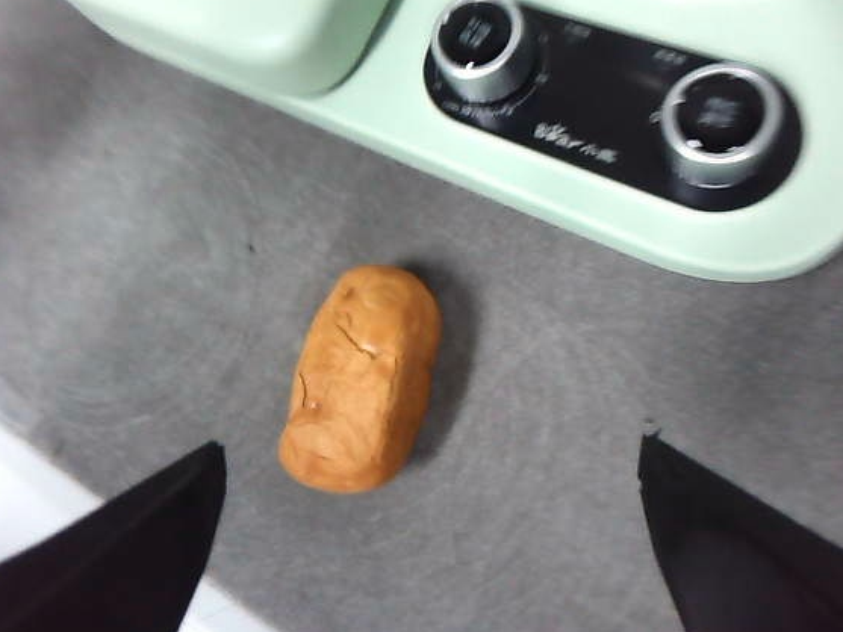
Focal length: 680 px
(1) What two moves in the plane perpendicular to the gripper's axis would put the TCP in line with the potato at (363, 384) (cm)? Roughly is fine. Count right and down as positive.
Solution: (-3, 5)
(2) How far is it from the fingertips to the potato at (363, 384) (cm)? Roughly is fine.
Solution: 14
